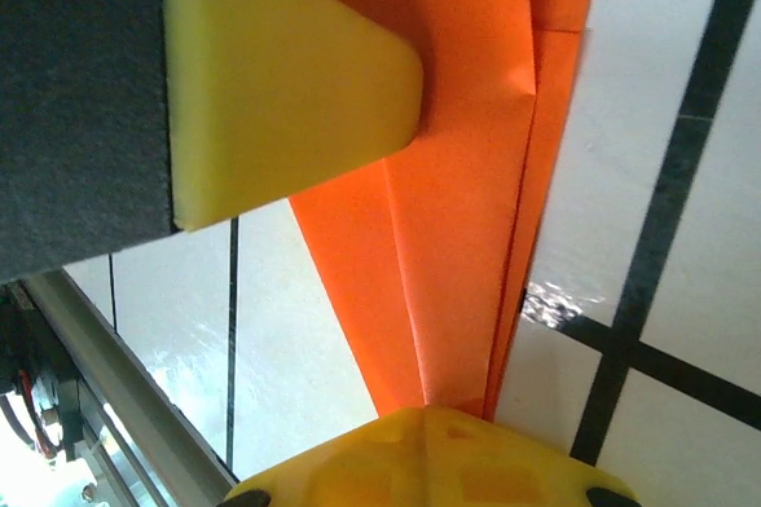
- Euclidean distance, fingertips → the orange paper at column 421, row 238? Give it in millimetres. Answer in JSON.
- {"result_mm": 37}
